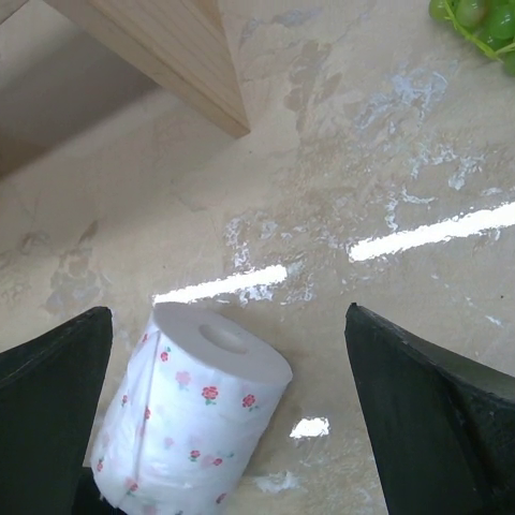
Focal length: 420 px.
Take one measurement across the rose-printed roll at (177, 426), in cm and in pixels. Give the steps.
Actual size ≈ 9.9 cm
Opposite edges: (113, 398), (249, 459)
Apparent size = √((249 − 113)² + (459 − 398)²) = 149 px
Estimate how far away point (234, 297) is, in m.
0.356
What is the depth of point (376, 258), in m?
0.305
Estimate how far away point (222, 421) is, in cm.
24.9
